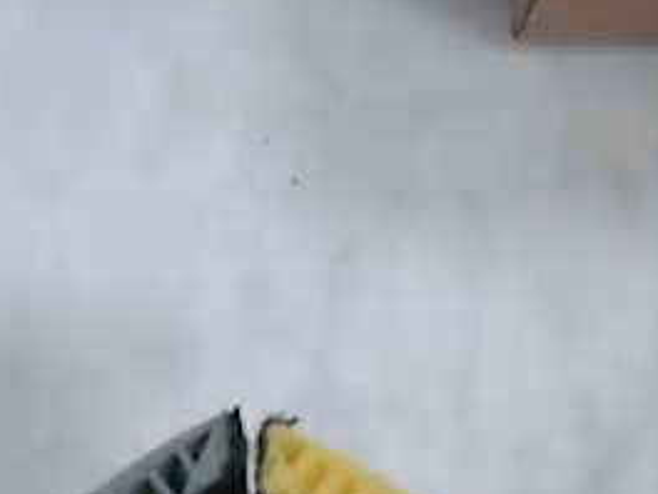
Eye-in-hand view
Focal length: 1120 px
- how far away is the surface at (x=38, y=278) from the camera in this shot
Answer in millimetres. Answer in JSON.
- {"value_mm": 170}
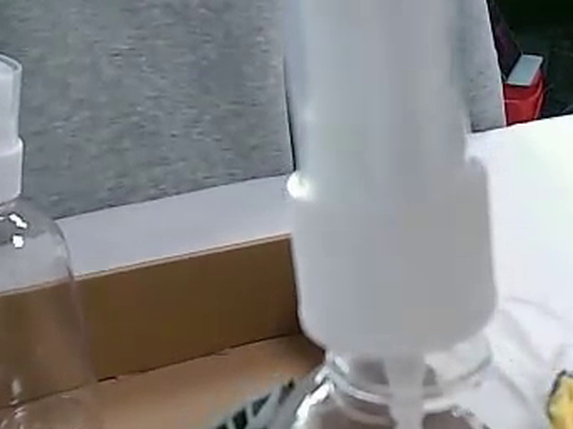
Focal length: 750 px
- how far away is the surface at (x=19, y=408) from the camera in this shot
Answer in millimetres. Answer in JSON.
- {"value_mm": 278}
